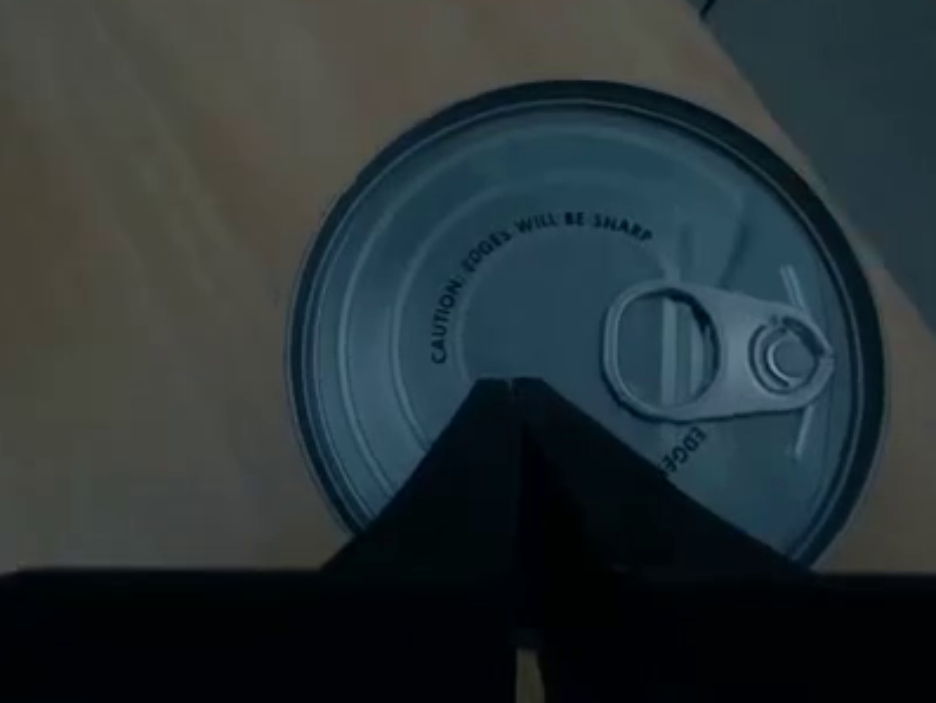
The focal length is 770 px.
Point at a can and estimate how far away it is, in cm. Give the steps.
Position in the image: (576, 241)
Edge pixels: (294, 292), (880, 335)
Span in the image = √((880 − 294)² + (335 − 292)²) = 588 px
True span ≈ 8.7 cm
Depth = focal length × true span ÷ span in the image = 770 × 8.7 ÷ 588 = 11.4 cm
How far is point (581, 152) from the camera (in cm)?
11.8
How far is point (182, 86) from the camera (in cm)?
16.1
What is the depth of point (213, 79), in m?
0.162
